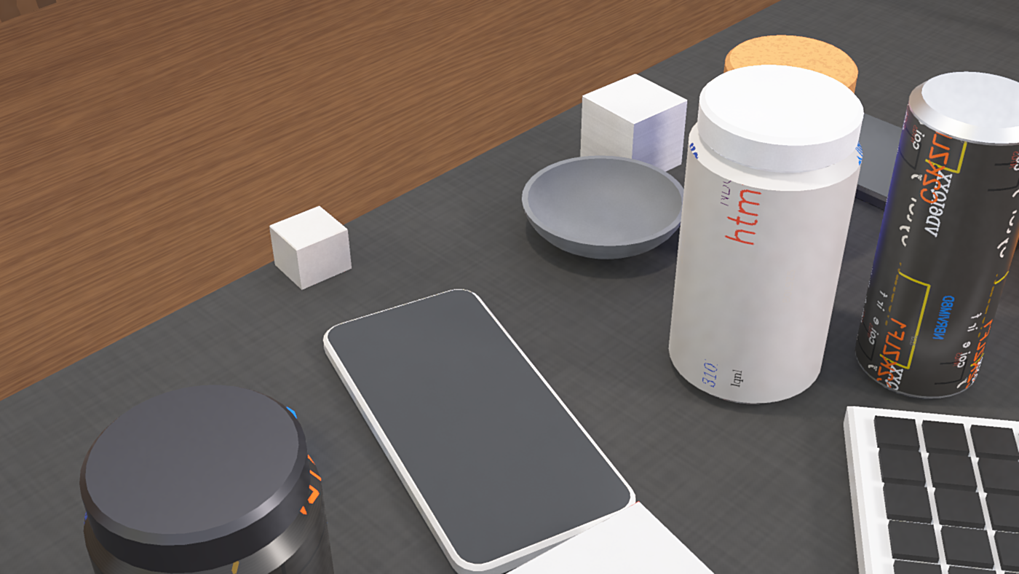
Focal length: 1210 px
Q: Between the jar at column 763, row 231 and the block at column 634, row 122, which is at greater depth? Answer in JSON.
A: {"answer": "block"}
Q: Hey, which is nearer the camera, the phone at column 474, row 431 or the bowl at column 603, row 205? Answer in JSON.
A: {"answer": "phone"}
Q: Looking at this photo, what's the depth of the spot at column 985, row 242, in m? Answer in JSON.
A: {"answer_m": 0.472}
Q: Length of the straight line joining the phone at column 474, row 431 and the block at column 634, row 122, in m? Answer in JSON.
A: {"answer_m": 0.218}
Q: Tell which is farther away: the spot at column 552, row 109 or the spot at column 377, row 387. Answer in JSON.
A: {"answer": "spot at column 552, row 109"}
Q: Find the depth of the spot at column 863, row 195. I need it in m. Answer in JSON.
A: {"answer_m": 0.648}
Q: which is nearer, the spot at column 878, row 540 or the spot at column 169, row 103
Answer in JSON.
A: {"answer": "spot at column 878, row 540"}
Q: How far away from the viewer does the spot at column 445, row 367 sit, in m? Answer in JSON.
A: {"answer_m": 0.532}
